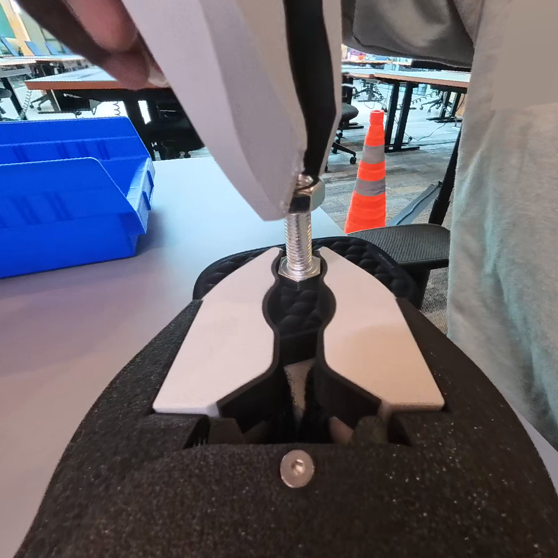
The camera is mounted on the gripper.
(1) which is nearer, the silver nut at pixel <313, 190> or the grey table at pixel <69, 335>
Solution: The silver nut.
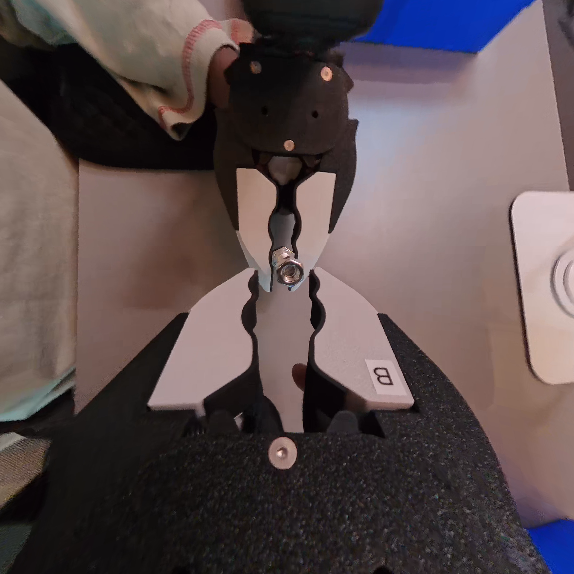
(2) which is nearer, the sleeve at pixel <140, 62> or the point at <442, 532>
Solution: The point at <442, 532>.
